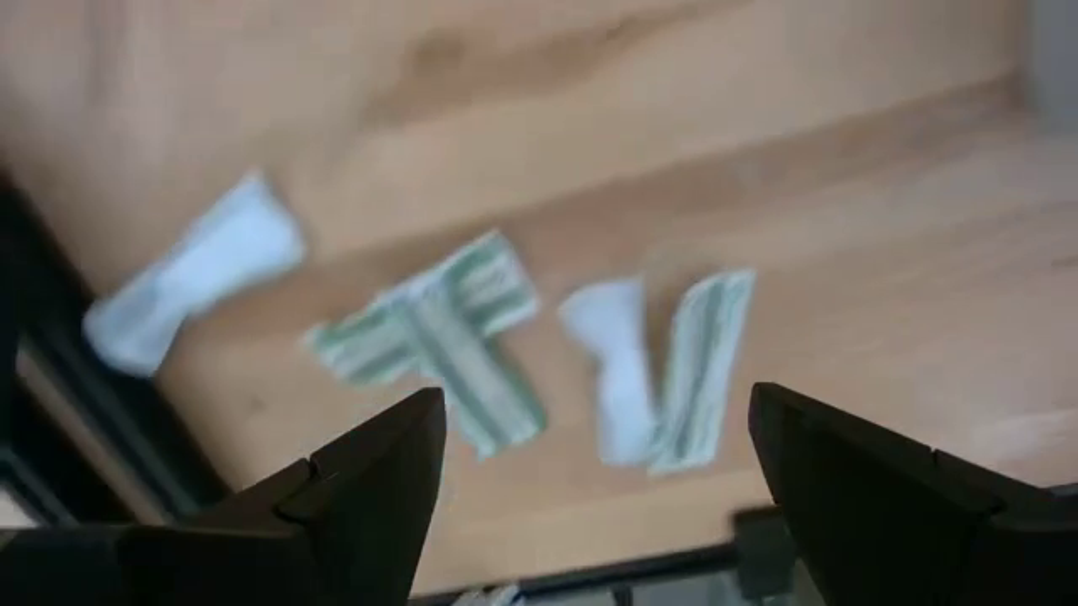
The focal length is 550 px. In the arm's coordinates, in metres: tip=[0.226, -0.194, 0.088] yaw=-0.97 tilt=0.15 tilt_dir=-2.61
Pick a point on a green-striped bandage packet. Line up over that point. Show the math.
Green-striped bandage packet: pixel (713, 310)
Where the gripper would land: (576, 238)
Error right in the picture ~ 0.050 m
Error up in the picture ~ -0.027 m
Picture right, in the arm's axes = (cos(yaw), sin(yaw)) = (cos(-0.97), sin(-0.97)) = (0.565, -0.825)
Picture up, in the arm's axes = (-sin(yaw), cos(yaw)) = (0.825, 0.565)
Move = error right * picture right + error up * picture up = 0.050 * (0.565, -0.825) + (-0.027) * (0.825, 0.565) = (0.006, -0.057) m
Target = tip + move = (0.226, -0.194) + (0.006, -0.057) = (0.232, -0.251) m
Distance to move = sqrt(0.006**2 + (-0.057)**2) = 0.057 m
Lined up before moving (within 0.02 m)? 0.057 >= 0.02, so no
